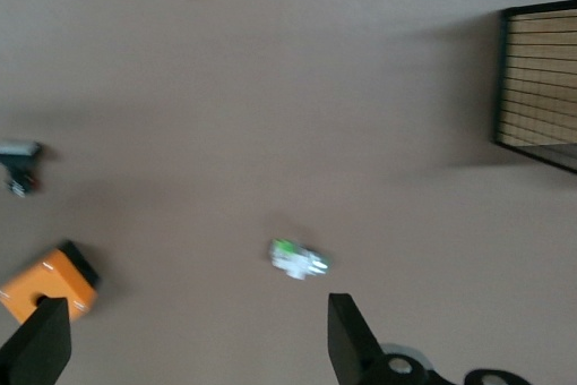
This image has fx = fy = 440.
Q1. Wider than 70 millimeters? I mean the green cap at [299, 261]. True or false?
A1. False.

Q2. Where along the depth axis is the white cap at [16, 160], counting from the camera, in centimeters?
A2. I'd say 49.7 centimeters.

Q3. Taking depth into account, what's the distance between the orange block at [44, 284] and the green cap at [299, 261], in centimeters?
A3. 29.6 centimeters

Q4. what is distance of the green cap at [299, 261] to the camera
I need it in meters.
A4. The green cap at [299, 261] sits about 0.526 meters away.

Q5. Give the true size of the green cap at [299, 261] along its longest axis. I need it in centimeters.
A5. I'd say 7.4 centimeters.

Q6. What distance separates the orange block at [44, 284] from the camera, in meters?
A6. Estimated at 0.496 meters.

